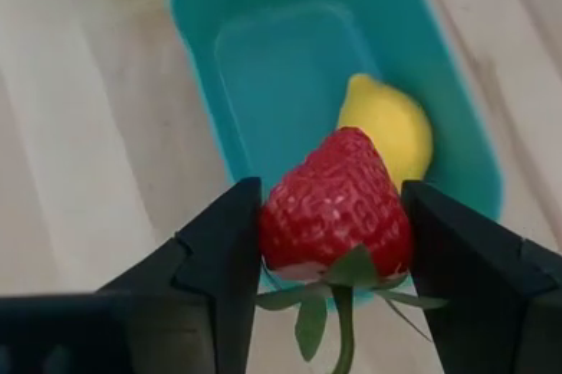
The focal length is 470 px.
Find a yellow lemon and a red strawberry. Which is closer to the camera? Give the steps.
Yellow lemon: at (393, 127), depth ≈ 19.9 cm
Red strawberry: at (335, 207), depth ≈ 8.6 cm
Depths: 8.6 < 19.9
Closer to the camera: red strawberry
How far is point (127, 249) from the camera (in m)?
0.217
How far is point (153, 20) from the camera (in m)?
0.242
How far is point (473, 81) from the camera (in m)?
0.250
